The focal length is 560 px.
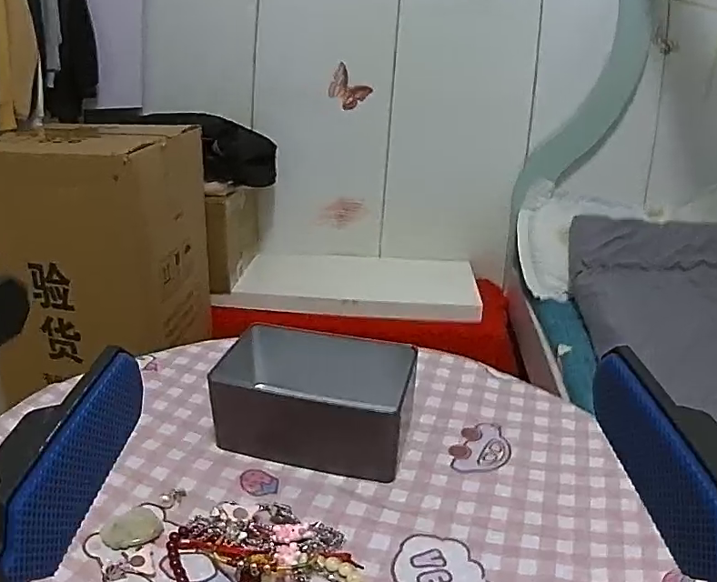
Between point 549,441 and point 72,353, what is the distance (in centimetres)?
95.9

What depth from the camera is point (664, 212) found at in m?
1.50

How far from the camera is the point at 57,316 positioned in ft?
3.33

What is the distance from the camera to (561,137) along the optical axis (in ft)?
4.76

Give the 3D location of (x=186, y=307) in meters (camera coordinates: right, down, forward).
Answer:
(-0.360, 0.042, 1.146)

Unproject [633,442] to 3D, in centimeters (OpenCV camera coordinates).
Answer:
(5.0, 3.0, 9.3)

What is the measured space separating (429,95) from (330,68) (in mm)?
283

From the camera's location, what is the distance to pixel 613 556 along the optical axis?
12.55 inches

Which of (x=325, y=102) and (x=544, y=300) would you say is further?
(x=325, y=102)

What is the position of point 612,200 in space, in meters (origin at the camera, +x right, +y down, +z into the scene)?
(0.746, -0.245, 1.519)

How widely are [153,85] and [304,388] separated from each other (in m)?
1.33

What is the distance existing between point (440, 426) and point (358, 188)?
1196mm

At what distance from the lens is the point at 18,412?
0.42 meters

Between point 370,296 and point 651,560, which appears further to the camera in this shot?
point 370,296

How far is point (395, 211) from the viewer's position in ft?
5.25

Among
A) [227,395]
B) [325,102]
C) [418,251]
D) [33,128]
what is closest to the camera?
[227,395]

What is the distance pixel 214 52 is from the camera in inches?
56.96

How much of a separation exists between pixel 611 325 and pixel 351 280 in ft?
2.31

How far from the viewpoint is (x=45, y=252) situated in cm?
95.8

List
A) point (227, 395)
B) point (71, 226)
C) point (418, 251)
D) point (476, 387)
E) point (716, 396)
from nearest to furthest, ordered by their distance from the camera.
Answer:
point (227, 395) → point (476, 387) → point (716, 396) → point (71, 226) → point (418, 251)

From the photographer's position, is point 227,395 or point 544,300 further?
point 544,300

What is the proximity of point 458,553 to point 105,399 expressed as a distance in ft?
1.00

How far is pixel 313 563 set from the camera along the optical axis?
32.0 centimetres
